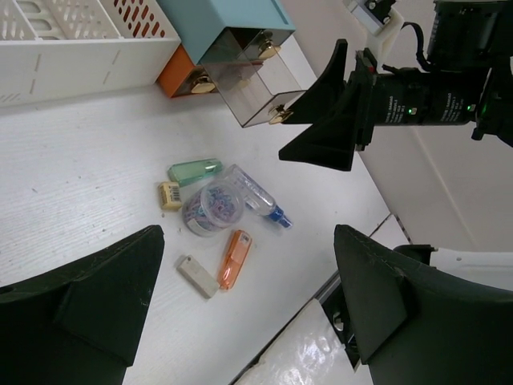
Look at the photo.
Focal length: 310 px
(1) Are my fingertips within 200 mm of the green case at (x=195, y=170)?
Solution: No.
